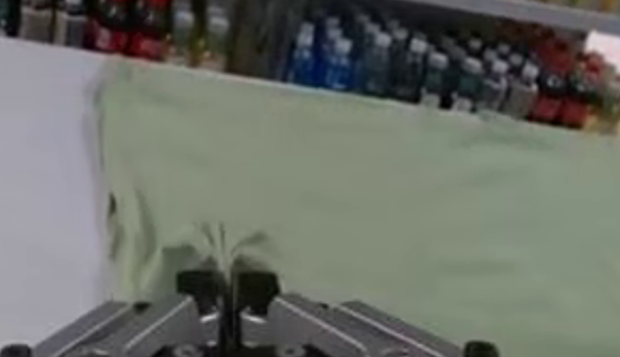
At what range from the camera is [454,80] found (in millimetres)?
1530

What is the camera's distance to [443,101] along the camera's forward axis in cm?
156.9

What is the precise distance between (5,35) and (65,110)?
908 mm

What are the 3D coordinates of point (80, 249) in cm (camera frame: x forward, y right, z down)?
(33.5, -11.2, 3.5)

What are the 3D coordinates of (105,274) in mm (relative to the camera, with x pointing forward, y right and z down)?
(325, -96, 45)

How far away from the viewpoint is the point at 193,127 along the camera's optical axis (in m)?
0.451

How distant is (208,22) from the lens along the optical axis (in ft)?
4.434

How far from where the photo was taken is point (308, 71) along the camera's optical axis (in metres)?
1.432

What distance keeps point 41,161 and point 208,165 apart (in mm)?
97

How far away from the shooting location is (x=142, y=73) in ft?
1.613

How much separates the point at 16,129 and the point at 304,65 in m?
1.048

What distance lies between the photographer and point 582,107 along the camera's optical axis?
162.3 centimetres

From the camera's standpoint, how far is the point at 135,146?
1.338 feet

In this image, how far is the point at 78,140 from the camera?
0.416m

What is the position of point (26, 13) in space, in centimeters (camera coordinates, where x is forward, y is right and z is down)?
(120.1, -51.6, -29.9)
